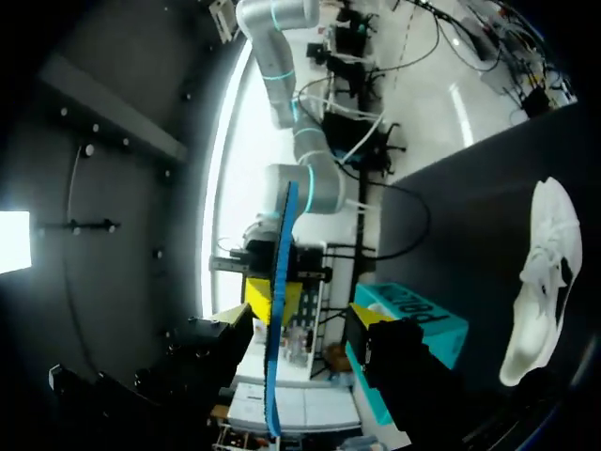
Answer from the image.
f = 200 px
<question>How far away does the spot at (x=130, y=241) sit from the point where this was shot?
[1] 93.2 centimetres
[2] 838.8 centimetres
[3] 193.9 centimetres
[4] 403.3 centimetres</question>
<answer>3</answer>
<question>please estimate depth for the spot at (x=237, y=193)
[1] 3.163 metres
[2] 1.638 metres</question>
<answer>1</answer>
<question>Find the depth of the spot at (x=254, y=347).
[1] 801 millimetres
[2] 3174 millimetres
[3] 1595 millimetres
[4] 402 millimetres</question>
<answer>2</answer>
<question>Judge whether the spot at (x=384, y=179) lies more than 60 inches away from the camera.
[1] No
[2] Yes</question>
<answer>2</answer>
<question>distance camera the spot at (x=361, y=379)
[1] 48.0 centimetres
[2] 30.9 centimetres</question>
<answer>1</answer>
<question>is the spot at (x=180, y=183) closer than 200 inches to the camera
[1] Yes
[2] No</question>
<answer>1</answer>
